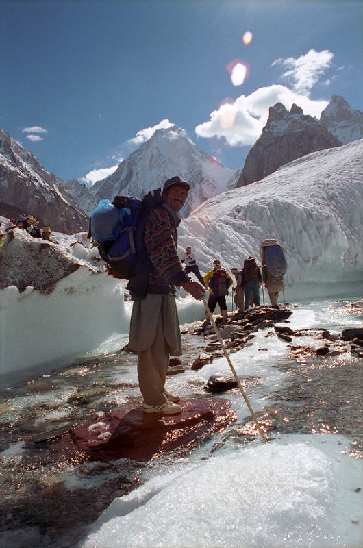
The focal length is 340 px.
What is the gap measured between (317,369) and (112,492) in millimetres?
2792

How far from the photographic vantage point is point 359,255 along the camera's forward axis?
25844 mm

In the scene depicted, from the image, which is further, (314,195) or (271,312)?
(314,195)

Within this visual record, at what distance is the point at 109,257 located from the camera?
2.83m

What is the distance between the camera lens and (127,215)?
2.85m

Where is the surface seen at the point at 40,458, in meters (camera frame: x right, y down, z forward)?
(-0.93, 1.21, 2.22)

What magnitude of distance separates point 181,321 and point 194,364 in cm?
767

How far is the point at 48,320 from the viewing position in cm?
621

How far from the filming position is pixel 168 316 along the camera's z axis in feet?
9.71

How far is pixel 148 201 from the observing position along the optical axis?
287 cm

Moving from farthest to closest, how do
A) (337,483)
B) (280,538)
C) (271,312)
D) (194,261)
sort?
1. (271,312)
2. (194,261)
3. (337,483)
4. (280,538)

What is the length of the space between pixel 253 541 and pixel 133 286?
6.32 feet

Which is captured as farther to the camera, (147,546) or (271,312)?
(271,312)

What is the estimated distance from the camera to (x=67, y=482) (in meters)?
1.92

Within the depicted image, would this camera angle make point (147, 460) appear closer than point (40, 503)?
No

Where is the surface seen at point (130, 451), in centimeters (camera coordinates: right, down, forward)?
(-34, 118, 225)

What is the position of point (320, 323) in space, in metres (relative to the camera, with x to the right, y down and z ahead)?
(3.22, 1.15, 7.80)

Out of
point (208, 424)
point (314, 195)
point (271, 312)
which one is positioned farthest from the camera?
point (314, 195)

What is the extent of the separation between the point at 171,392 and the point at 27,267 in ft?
12.0

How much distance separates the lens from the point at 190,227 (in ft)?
71.4

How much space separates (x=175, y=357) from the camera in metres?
5.15

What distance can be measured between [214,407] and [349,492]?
146cm

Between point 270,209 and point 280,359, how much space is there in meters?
23.2
